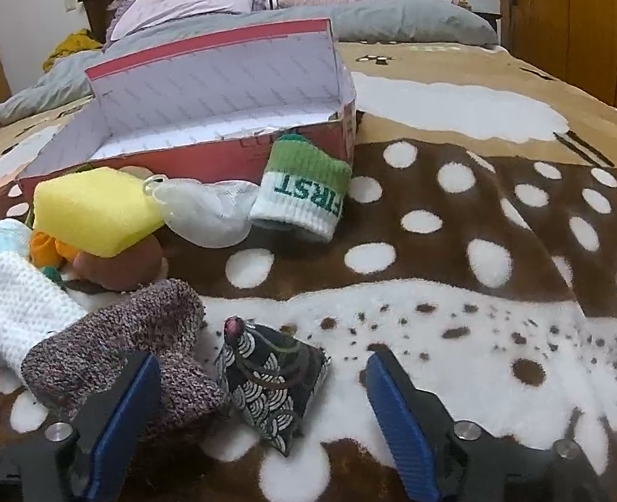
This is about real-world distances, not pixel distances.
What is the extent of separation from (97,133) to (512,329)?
427 mm

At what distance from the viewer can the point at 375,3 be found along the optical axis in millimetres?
894

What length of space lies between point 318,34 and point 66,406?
33.7 centimetres

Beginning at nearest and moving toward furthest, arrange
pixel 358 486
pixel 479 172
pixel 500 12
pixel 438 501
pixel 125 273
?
pixel 438 501 < pixel 358 486 < pixel 125 273 < pixel 479 172 < pixel 500 12

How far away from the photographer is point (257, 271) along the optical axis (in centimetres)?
19.5

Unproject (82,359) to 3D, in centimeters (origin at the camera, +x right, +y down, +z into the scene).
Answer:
(-8.1, 4.0, 11.5)

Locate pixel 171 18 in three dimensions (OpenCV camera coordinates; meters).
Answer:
(-0.545, -0.987, 1.294)

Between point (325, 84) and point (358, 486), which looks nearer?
point (358, 486)

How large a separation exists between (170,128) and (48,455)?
37.2 centimetres

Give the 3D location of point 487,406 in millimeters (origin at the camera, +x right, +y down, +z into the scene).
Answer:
(70, 58, 124)

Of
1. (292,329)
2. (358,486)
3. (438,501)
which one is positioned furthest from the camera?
(292,329)

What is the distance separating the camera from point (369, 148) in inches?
11.13

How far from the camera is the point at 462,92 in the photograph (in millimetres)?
427

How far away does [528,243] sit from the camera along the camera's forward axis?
0.188 m

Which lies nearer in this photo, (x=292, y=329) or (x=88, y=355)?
(x=88, y=355)

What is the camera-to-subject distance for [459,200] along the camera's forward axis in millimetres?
222

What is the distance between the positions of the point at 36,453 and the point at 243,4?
65.79 inches

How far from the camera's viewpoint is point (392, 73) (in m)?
0.534

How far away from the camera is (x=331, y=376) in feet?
0.475

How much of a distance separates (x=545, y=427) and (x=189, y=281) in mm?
188

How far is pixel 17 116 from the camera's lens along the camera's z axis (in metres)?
0.945

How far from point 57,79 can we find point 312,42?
120.5 centimetres
